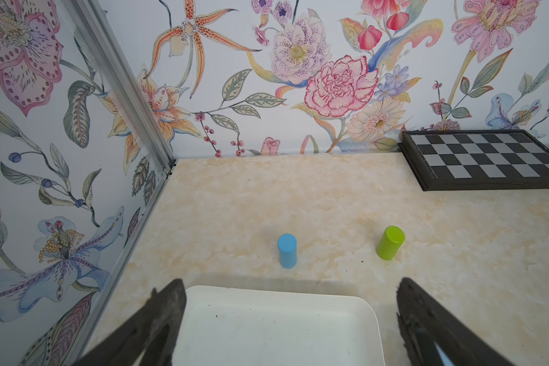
Poking the green cylinder @ [390, 242] so it drifts toward the small blue cylinder @ [287, 249]: right or left side, as the camera sees it? -> right
Would packing the green cylinder @ [390, 242] away shrink the tally of items left of the gripper in the camera's view? -> no
